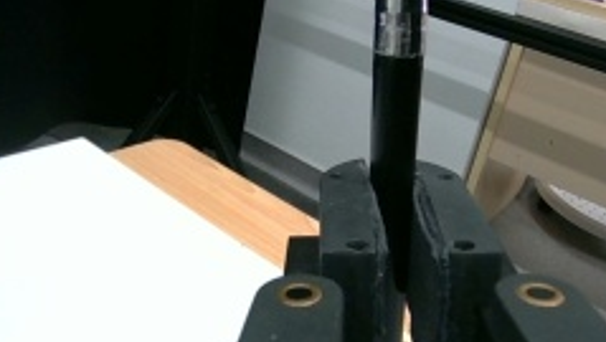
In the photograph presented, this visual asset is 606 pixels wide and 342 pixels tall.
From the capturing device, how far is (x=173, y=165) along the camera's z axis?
20.69 inches

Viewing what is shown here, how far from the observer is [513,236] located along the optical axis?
167.2cm

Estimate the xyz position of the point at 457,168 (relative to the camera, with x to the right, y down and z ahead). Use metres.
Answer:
(0.397, -0.007, 1.385)

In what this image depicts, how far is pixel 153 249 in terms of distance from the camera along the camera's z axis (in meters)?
0.380

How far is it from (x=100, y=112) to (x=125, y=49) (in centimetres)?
16.6

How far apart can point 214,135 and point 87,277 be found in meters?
1.144

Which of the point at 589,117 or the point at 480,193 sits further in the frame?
the point at 480,193

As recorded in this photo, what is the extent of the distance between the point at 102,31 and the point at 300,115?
59.9 centimetres

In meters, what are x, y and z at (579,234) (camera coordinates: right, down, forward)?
(0.904, 0.207, 1.739)

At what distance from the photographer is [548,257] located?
1.597 metres

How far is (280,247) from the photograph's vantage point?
1.437 ft

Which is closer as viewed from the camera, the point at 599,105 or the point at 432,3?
the point at 432,3

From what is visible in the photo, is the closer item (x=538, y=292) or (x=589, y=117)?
(x=538, y=292)

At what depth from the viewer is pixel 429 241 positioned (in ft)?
0.265

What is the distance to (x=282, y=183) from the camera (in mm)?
1651

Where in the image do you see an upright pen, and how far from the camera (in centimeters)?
(394, 62), 8.5 centimeters

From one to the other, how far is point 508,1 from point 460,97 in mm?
257

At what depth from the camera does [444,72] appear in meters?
1.333
